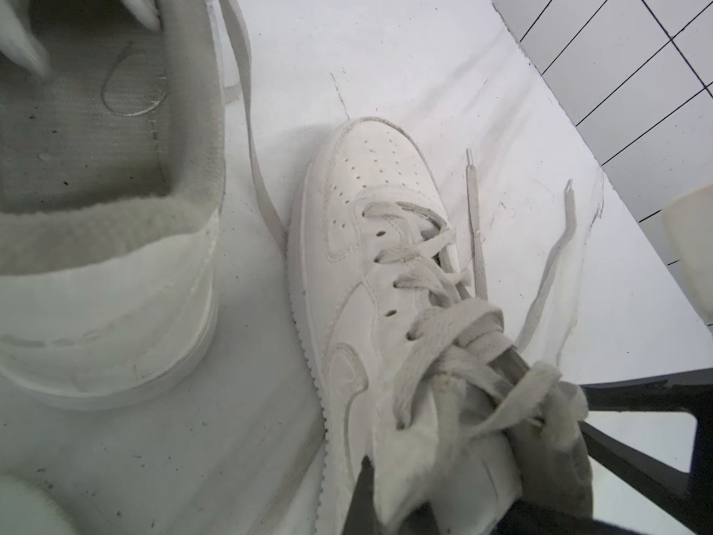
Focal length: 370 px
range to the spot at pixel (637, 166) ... 42 cm
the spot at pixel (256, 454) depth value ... 17 cm
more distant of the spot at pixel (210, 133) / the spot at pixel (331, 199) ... The spot at pixel (331, 199)
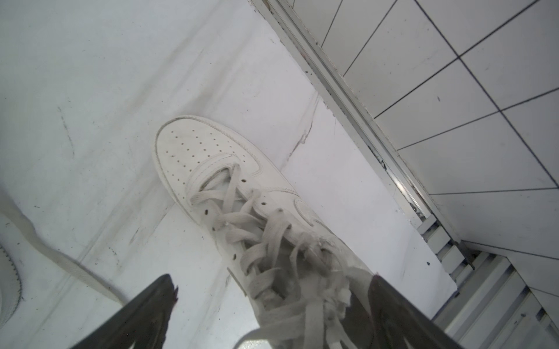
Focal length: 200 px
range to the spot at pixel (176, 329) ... 20 cm
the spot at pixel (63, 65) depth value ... 23 cm
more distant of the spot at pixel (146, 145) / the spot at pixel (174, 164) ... The spot at pixel (146, 145)
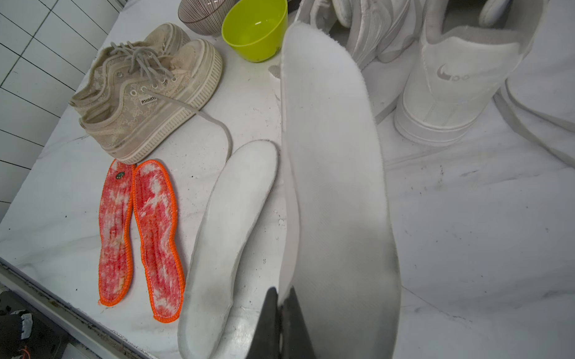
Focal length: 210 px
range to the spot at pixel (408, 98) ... 22 cm
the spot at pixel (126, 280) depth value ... 29 cm
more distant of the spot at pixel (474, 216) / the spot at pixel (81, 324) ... The spot at pixel (81, 324)
